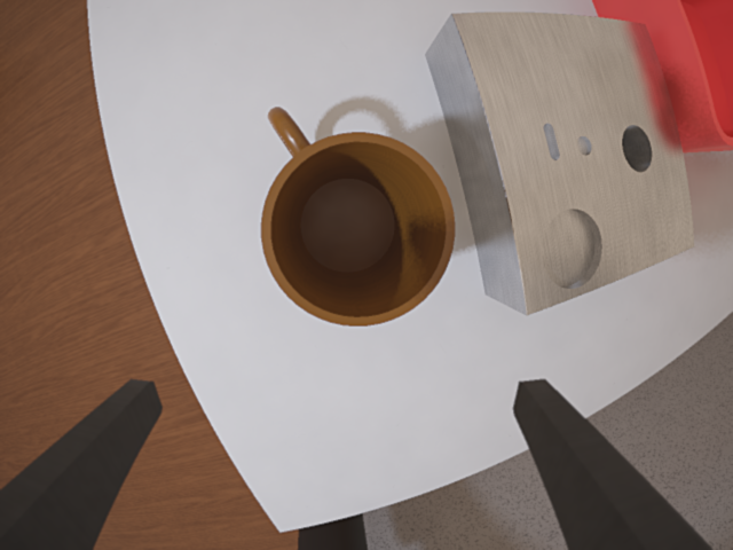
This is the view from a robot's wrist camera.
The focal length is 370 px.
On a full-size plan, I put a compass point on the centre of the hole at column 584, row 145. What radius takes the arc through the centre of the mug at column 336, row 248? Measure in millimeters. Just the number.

157

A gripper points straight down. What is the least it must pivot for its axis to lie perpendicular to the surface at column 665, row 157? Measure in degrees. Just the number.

0

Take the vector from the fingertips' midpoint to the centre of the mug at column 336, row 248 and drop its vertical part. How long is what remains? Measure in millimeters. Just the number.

44

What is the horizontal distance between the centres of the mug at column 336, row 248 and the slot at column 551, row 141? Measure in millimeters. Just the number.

132

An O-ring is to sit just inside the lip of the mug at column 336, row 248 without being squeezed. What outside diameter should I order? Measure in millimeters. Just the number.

78

